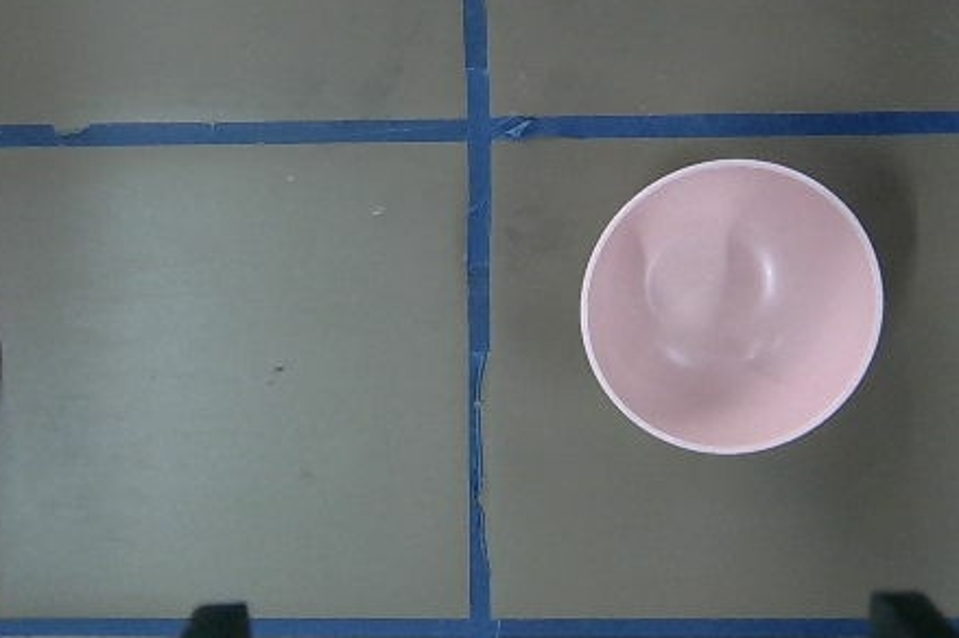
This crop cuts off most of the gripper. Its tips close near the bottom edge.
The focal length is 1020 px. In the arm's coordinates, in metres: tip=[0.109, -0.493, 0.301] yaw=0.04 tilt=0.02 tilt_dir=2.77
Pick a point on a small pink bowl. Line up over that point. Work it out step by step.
Small pink bowl: pixel (732, 276)
Spot straight below the gripper: (522, 321)
Error right in the picture ≈ 0.093 m
Error up in the picture ≈ 0.019 m
Picture right, in the arm's axes = (cos(yaw), sin(yaw)) = (cos(0.04), sin(0.04)) = (0.999, 0.040)
Picture up, in the arm's axes = (-sin(yaw), cos(yaw)) = (-0.040, 0.999)
Move = error right * picture right + error up * picture up = 0.093 * (0.999, 0.040) + 0.019 * (-0.040, 0.999) = (0.092, 0.023) m
Target = tip + move = (0.109, -0.493) + (0.092, 0.023) = (0.201, -0.470) m
Length of the move = sqrt(0.092^2 + 0.023^2) = 0.095 m
Lined up before the move (within 0.02 m)? 0.095 >= 0.02, so no
